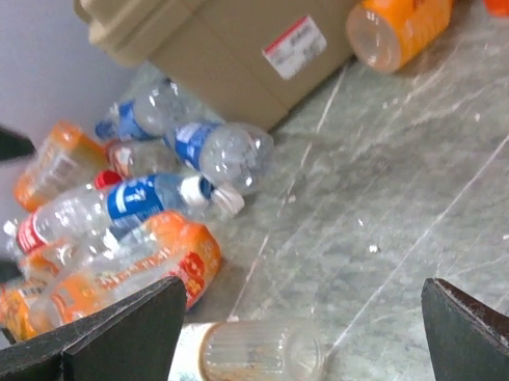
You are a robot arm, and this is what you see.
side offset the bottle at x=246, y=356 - 4.5 cm left
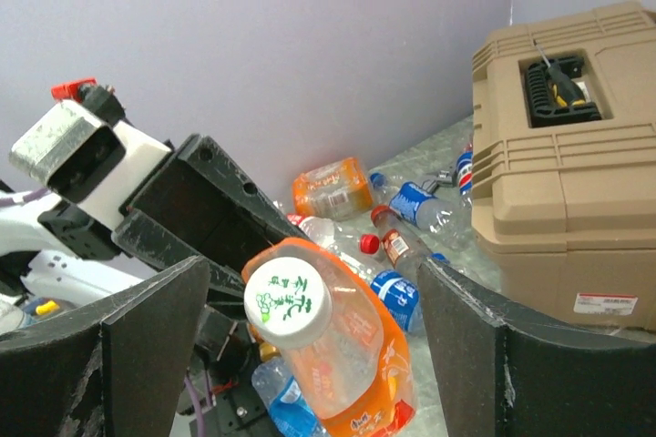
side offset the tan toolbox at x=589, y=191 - 23.7 cm right
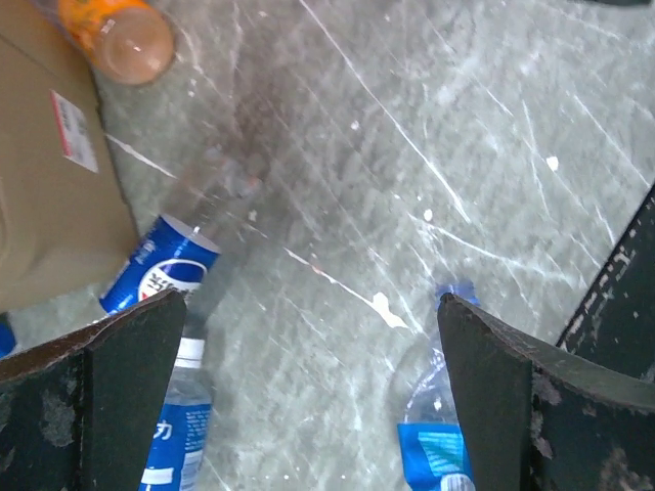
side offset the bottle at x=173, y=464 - 9.9 cm left
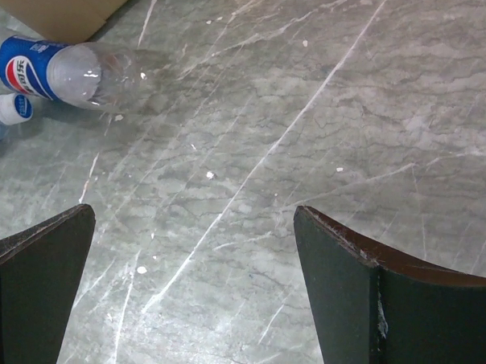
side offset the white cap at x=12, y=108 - 18.9 cm left
